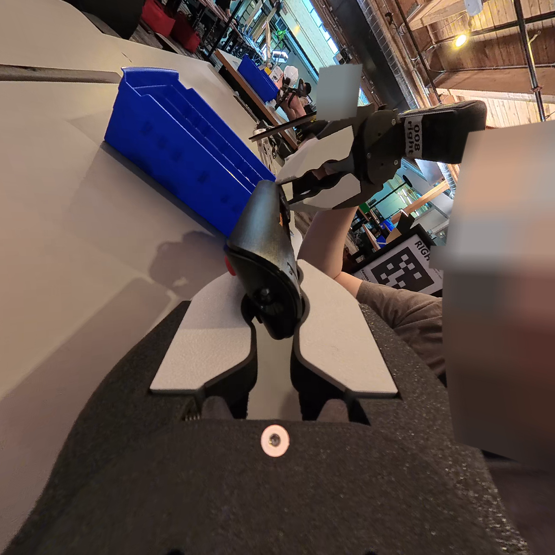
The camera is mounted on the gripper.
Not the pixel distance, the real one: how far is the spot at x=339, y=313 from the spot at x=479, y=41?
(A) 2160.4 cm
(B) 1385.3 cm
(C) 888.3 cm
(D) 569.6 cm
D
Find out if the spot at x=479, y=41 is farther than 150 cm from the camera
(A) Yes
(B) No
A
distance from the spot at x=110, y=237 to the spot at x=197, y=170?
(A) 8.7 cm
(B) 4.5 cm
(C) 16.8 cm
C
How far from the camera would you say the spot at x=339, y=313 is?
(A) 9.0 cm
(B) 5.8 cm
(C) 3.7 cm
A
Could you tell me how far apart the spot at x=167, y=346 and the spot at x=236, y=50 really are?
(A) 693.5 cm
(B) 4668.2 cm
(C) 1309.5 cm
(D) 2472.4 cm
A
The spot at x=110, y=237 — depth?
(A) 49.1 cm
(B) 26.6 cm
B
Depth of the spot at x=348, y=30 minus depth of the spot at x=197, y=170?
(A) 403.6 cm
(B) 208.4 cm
A
